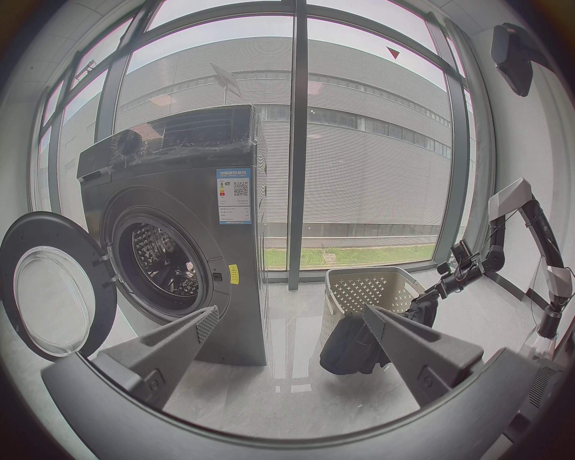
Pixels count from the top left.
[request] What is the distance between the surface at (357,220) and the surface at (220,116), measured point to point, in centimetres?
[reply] about 102.2 cm
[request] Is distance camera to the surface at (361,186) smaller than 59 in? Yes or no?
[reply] yes
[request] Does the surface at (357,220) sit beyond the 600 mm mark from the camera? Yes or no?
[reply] yes
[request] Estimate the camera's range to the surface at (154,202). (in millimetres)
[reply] about 285 mm
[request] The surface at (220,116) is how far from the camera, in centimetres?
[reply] about 24.1 cm
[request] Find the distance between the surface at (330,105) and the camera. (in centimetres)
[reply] about 75.8 cm
